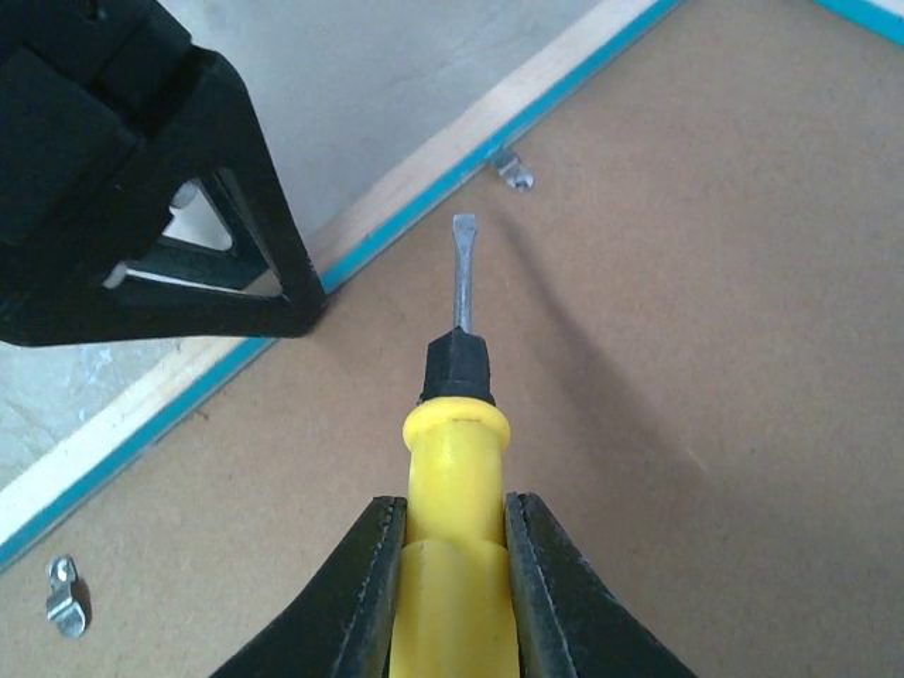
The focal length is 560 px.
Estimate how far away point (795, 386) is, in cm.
14.4
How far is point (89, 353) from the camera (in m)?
0.193
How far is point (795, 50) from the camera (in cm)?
18.5
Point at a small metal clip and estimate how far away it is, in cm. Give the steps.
Position in the image: (67, 603)
Edge pixels: (67, 555), (67, 636)
Span in pixels = 636 - 555 = 81 px
Actual span: about 2.2 cm
Depth = focal length * actual span / span in pixels = 560 * 2.2 / 81 = 15.2 cm
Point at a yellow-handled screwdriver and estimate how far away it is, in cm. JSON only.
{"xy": [454, 629], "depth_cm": 7.1}
